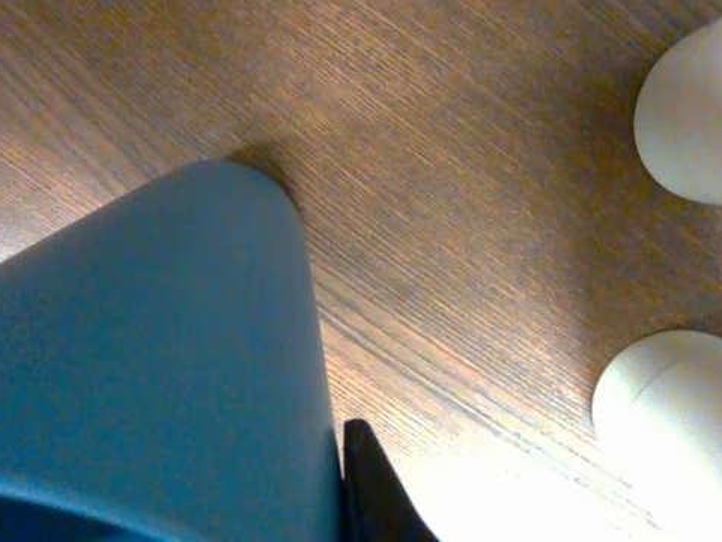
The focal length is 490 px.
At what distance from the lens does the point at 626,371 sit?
0.205 meters

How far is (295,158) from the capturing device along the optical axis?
0.208 m

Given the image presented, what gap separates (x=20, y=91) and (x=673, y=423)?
0.943 feet

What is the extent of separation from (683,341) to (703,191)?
6.0 cm

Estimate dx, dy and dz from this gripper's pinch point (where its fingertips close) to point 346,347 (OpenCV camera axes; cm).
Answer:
(-0.2, 0.0, 12.6)

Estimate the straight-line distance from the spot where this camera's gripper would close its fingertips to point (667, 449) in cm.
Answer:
12.6

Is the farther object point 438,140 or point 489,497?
point 489,497

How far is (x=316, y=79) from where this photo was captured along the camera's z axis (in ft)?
0.664

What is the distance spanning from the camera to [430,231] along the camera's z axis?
21.1cm

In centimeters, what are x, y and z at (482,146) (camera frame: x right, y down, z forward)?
(5.0, -5.1, 20.5)

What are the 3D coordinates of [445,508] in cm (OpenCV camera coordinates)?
(4.0, 11.3, 23.4)

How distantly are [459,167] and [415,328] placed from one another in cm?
7.2

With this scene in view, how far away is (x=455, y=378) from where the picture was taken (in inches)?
8.75

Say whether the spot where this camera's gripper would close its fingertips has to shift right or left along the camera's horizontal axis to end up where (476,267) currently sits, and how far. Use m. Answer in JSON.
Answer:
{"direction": "right", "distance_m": 0.054}

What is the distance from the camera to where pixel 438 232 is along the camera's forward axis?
0.693 ft

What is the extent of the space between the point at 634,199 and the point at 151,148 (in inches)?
8.13

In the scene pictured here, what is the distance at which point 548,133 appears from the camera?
20.3 centimetres

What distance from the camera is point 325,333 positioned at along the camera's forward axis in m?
0.221

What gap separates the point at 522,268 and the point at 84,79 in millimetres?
206

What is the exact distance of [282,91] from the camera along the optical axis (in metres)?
0.204

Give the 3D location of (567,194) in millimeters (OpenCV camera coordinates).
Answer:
(86, -32, 207)

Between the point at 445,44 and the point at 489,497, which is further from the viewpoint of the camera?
the point at 489,497

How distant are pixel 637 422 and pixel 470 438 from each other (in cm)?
7.1

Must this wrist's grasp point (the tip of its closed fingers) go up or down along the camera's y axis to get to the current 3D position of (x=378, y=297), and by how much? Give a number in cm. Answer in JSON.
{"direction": "up", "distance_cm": 2.2}
